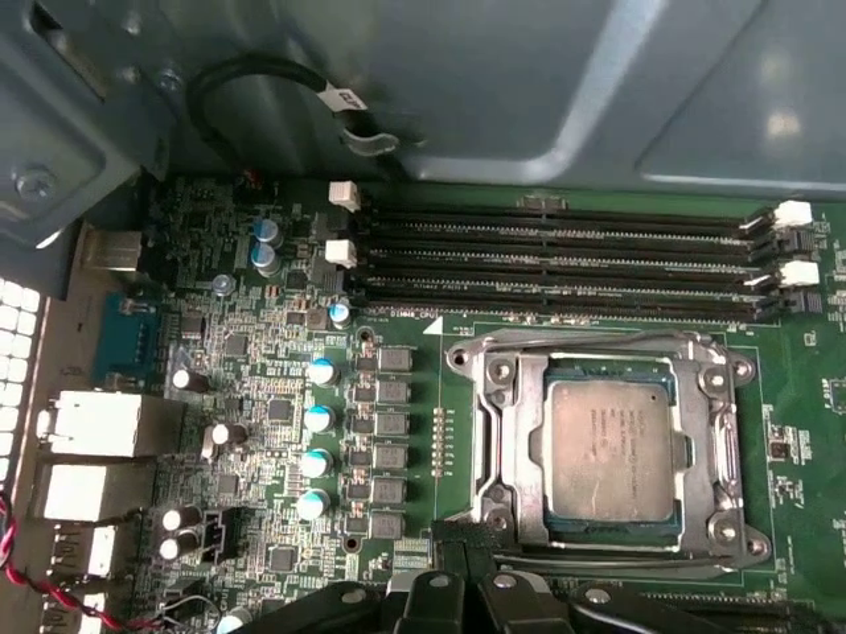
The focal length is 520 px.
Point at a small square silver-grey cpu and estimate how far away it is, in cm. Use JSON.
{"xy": [612, 453], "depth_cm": 16.1}
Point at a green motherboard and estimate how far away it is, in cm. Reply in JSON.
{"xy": [265, 396], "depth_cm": 17.2}
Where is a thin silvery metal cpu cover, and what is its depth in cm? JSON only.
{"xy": [532, 456], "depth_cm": 16.2}
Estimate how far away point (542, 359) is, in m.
0.17
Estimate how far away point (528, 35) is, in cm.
12.5
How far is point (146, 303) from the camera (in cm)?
17.5
